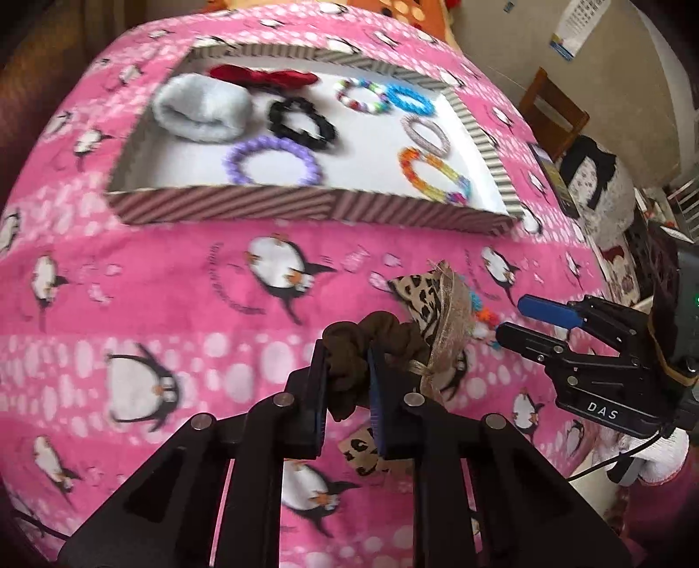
Operator: How far away from the viewer does the black scrunchie at (x=302, y=125) sit? No need to be exact. Tell me briefly.
Robot: I'd estimate 21 centimeters.
Operator: Please compare the brown scrunchie at (x=371, y=341) and the tray at (x=306, y=206) and say which is nearer to the camera. Tell me briefly.
Robot: That's the brown scrunchie.
Operator: How far is the spot at (x=558, y=165) from me, looking through this camera? No need to be exact. Tell me briefly.
Robot: Roughly 96 centimeters from the viewpoint.
Operator: What's the as-the-crow-flies distance from the tray at (x=306, y=206) to the spot at (x=361, y=146)? No need to be exact. Tell me briefly.
Robot: Straight line: 10 centimeters.
Operator: From where the camera is, is the spot at (x=371, y=175) the more distant one compared to the spot at (x=249, y=233)?
Robot: Yes
Operator: distance from camera to the red bow at (x=267, y=77)? No need to be exact. Tell me briefly.
Robot: It's roughly 19 centimeters from the lens.
